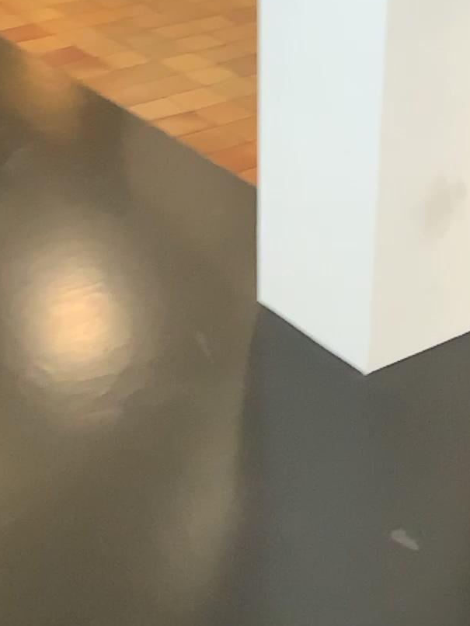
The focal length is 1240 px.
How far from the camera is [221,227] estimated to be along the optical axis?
498cm

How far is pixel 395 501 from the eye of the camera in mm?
3578

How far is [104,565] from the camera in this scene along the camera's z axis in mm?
3359

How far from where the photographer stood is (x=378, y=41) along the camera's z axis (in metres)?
3.55

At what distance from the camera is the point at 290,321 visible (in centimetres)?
438

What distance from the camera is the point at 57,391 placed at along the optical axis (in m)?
4.07

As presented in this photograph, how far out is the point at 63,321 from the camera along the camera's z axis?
443 cm

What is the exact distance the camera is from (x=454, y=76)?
3.76 meters
